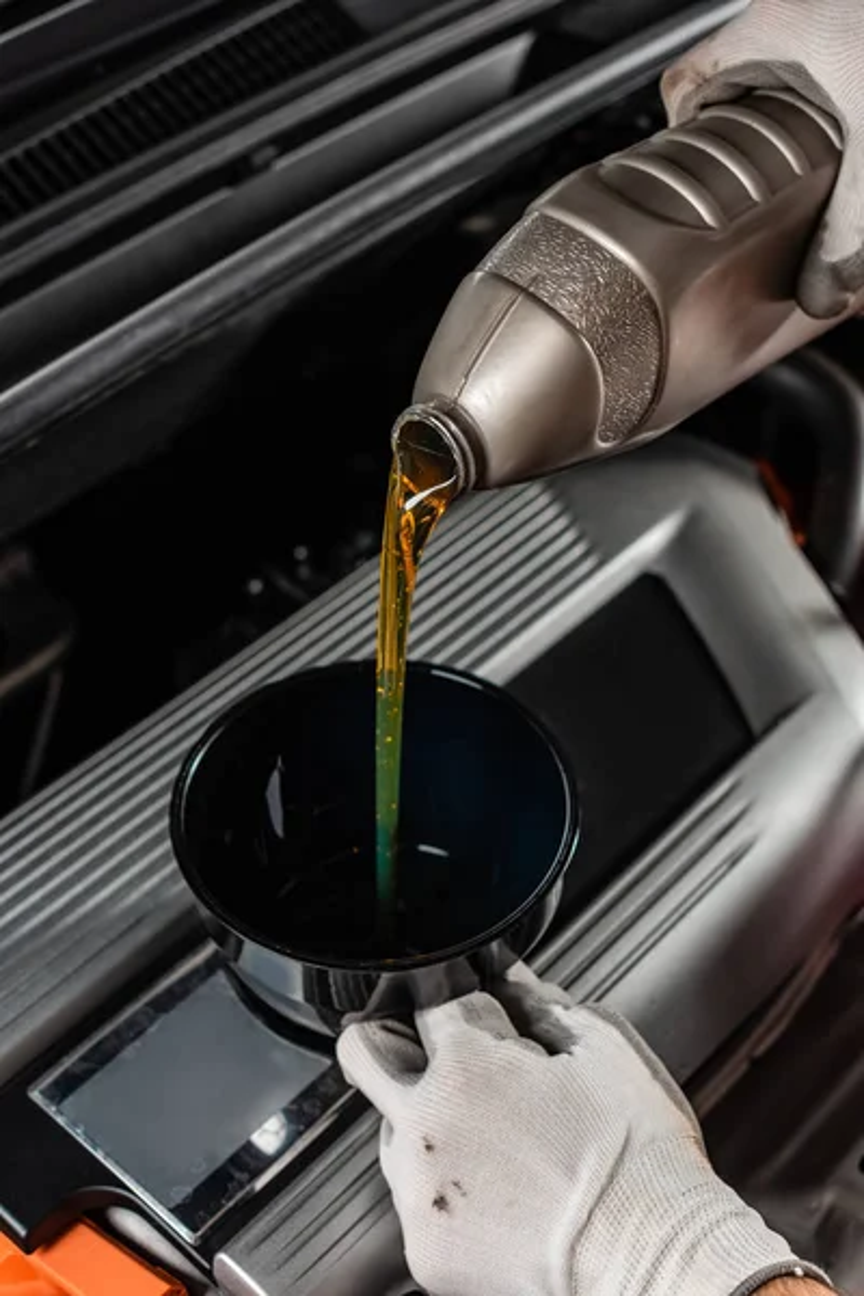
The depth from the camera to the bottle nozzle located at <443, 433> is 3 ft.
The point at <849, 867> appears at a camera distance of 4 ft.
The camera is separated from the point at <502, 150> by 4 ft.
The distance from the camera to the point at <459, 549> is 4 ft.
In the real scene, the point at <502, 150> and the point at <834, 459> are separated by 1 ft, point to point.
